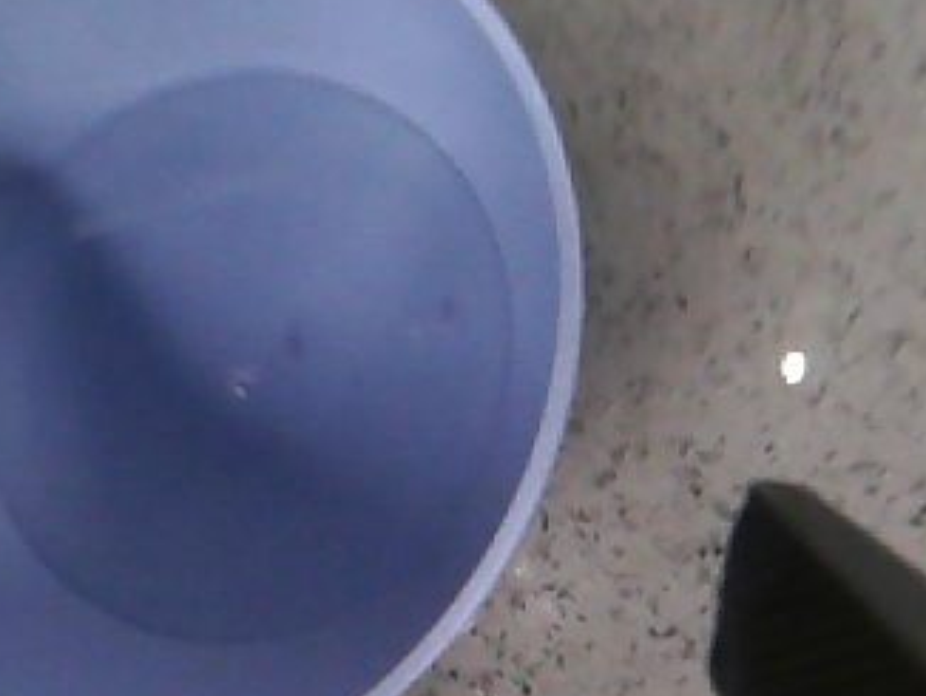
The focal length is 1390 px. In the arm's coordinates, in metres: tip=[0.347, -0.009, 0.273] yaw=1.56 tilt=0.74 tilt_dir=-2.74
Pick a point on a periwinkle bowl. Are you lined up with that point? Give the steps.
Periwinkle bowl: pixel (146, 333)
Spot straight below the gripper: (617, 623)
Error right in the picture: about -0.090 m
Error up in the picture: about 0.060 m
Picture right, in the arm's axes = (cos(yaw), sin(yaw)) = (cos(1.56), sin(1.56)) = (0.011, 1.000)
Picture up, in the arm's axes = (-sin(yaw), cos(yaw)) = (-1.000, 0.011)
Move = error right * picture right + error up * picture up = -0.090 * (0.011, 1.000) + 0.060 * (-1.000, 0.011) = (-0.061, -0.089) m
Goal = tip + move = (0.347, -0.009) + (-0.061, -0.089) = (0.286, -0.098) m
Distance to move = sqrt((-0.061)^2 + (-0.089)^2) = 0.108 m
Lined up (within 0.02 m)? 0.108 >= 0.02, so no
